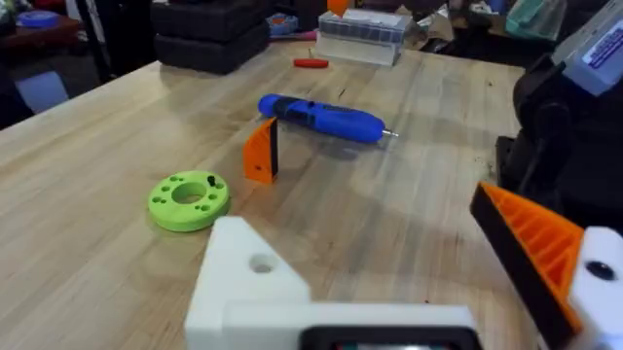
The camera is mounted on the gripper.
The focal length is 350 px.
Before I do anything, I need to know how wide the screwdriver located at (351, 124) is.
4.1 cm
